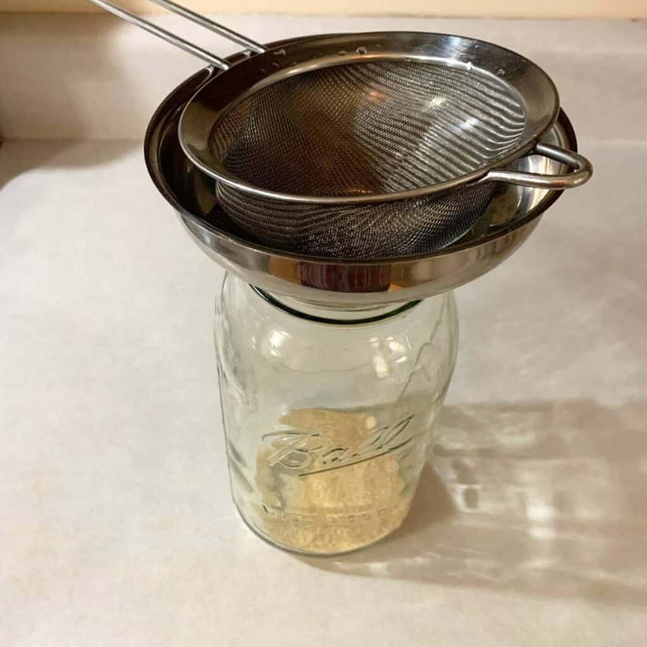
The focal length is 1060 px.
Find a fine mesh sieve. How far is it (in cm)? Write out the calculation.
Position in the image: (365, 157)
Opposite edges: (217, 185), (522, 128)
Apparent size = sqrt((522 - 217)**2 + (185 - 128)**2) = 310 px
True size ~ 11.5 cm
Distance = focal length * true size / apparent size = 1060 * 11.5 / 310 = 39.3 cm
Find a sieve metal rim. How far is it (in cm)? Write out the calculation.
Position in the image: (375, 50)
Opposite edges: (181, 114), (551, 81)
Apparent size = sqrt((551 - 181)**2 + (114 - 81)**2) = 371 px
True size ~ 13.0 cm
Distance = focal length * true size / apparent size = 1060 * 13.0 / 371 = 37.1 cm
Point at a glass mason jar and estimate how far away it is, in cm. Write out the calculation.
Position in the image: (329, 411)
Opposite edges: (306, 553), (345, 310)
Apparent size = sqrt((345 - 306)**2 + (553 - 310)**2) = 246 px
True size ~ 10.3 cm
Distance = focal length * true size / apparent size = 1060 * 10.3 / 246 = 44.4 cm
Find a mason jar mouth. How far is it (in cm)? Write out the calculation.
Position in the image: (334, 311)
Opposite edges: (249, 285), (420, 302)
Apparent size = sqrt((420 - 249)**2 + (302 - 285)**2) = 172 px
True size ~ 6.4 cm
Distance = focal length * true size / apparent size = 1060 * 6.4 / 172 = 39.4 cm
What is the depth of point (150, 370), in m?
0.508
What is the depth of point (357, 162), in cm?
40.6
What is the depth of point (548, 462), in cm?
47.0
